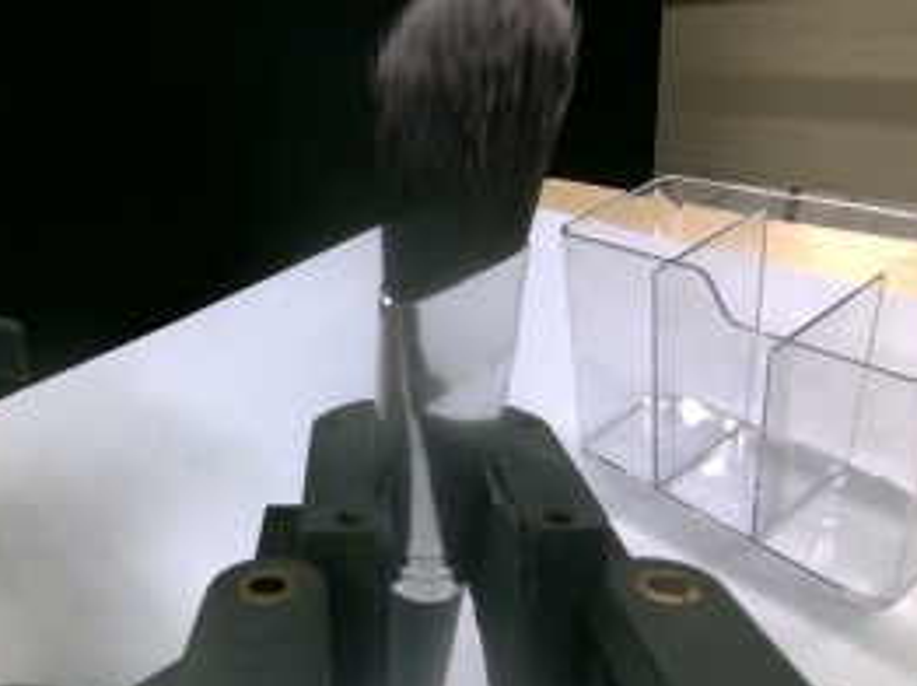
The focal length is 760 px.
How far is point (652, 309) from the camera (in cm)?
25.0
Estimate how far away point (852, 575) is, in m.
0.24
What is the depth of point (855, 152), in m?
1.34
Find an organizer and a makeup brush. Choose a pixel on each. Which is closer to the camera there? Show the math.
Organizer: pixel (778, 278), depth ≈ 27.0 cm
Makeup brush: pixel (477, 61), depth ≈ 6.4 cm
Comparison: 6.4 < 27.0
Answer: makeup brush
